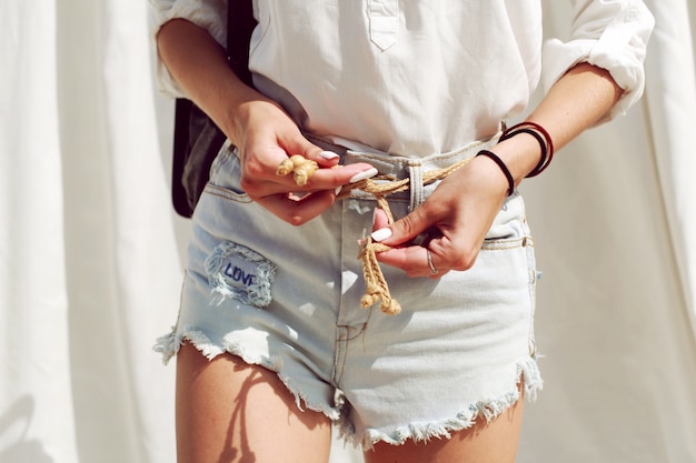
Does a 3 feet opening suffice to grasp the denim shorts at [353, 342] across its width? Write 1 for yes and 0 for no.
1
